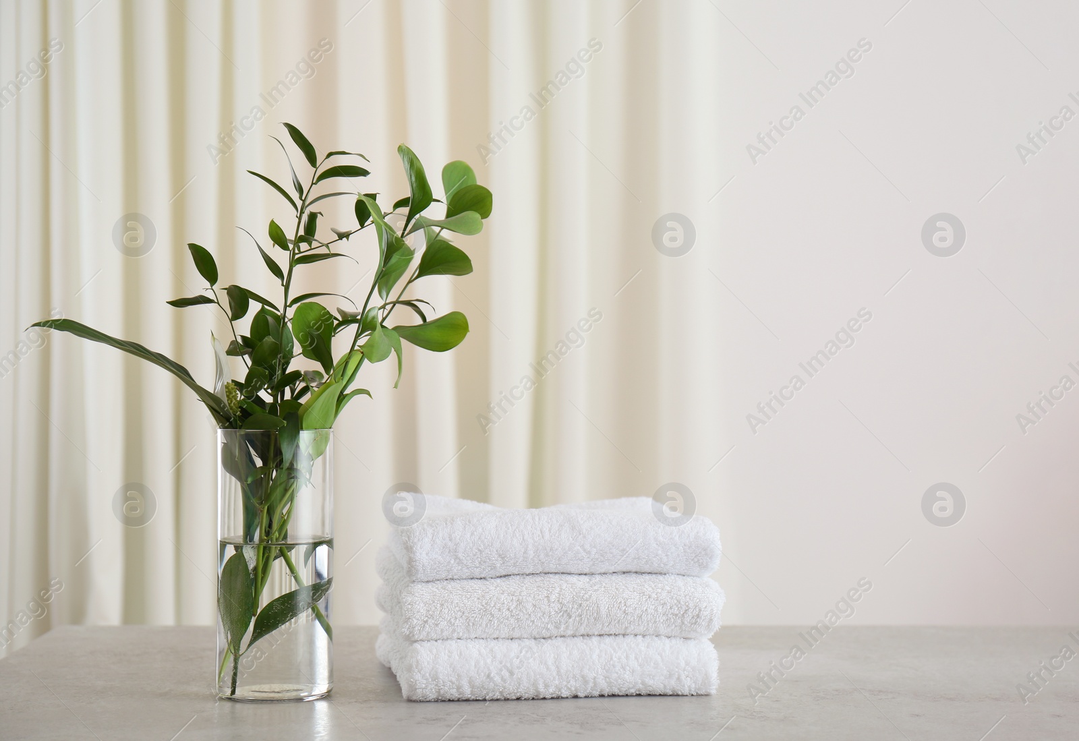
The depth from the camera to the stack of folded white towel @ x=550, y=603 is 95.4cm.
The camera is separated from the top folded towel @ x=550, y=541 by 97.2cm.
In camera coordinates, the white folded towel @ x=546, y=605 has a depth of 95.3cm.
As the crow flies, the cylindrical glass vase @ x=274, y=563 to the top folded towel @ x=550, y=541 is 21.0cm.
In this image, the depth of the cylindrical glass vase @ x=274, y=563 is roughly 93.5cm.
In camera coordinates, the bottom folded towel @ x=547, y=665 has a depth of 94.9cm.
